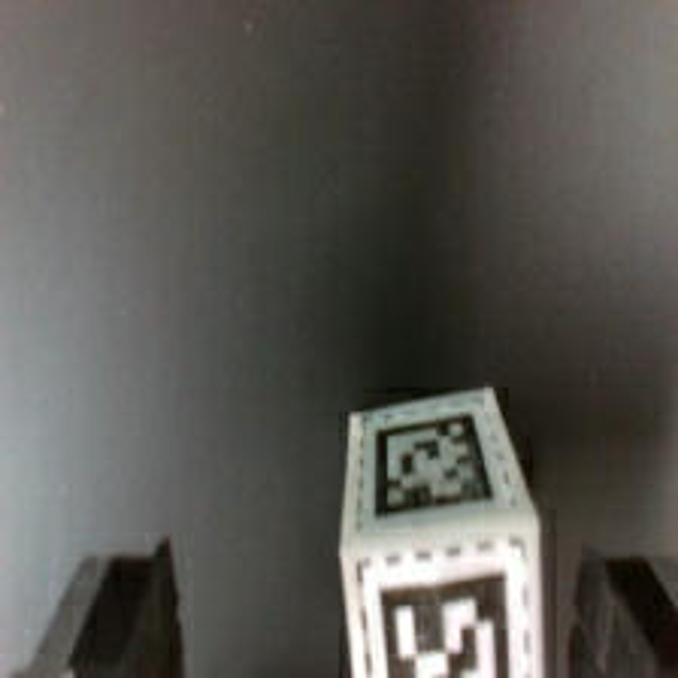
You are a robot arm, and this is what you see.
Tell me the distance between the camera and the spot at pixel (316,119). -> 95 millimeters
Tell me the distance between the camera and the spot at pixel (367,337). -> 102 millimeters
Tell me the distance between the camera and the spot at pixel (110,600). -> 71 millimeters
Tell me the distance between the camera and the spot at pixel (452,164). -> 95 millimeters
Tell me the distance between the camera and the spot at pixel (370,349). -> 103 millimeters
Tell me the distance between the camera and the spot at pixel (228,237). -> 101 millimeters
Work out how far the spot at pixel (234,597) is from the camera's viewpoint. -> 115 millimeters
